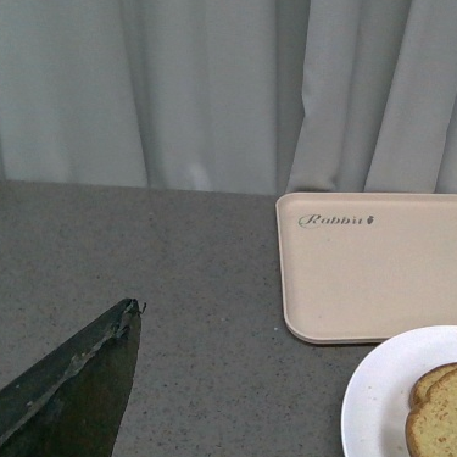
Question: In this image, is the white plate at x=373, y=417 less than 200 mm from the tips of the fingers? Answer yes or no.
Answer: no

